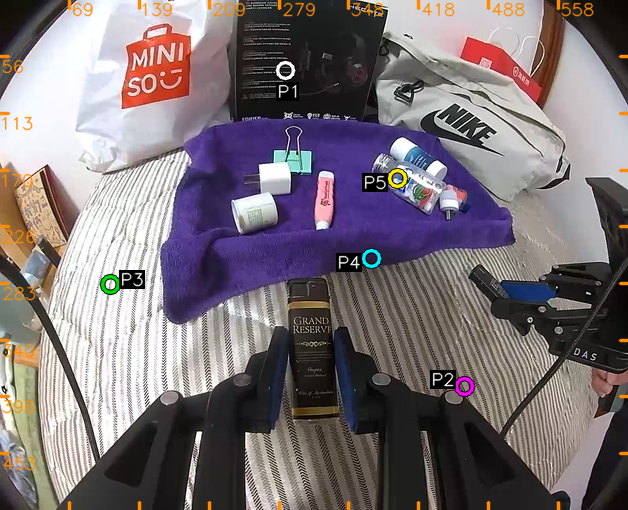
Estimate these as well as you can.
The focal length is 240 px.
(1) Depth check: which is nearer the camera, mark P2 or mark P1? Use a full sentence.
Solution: Looking at mark P2 and mark P1, the camera sits closer to mark P2.
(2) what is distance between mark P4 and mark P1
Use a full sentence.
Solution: The straight-line distance between mark P4 and mark P1 is 28.8 centimeters.
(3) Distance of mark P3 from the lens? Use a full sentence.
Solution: Mark P3 is at a depth of 15.4 centimeters.
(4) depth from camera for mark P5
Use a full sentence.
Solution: Along the camera's viewing axis, mark P5 is 22.7 centimeters out.
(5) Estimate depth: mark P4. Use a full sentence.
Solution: The distance between the lens and mark P4 is 18.2 centimeters.
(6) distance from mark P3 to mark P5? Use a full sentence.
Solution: Mark P5 lies at a distance from mark P3 of about 29.4 centimeters.
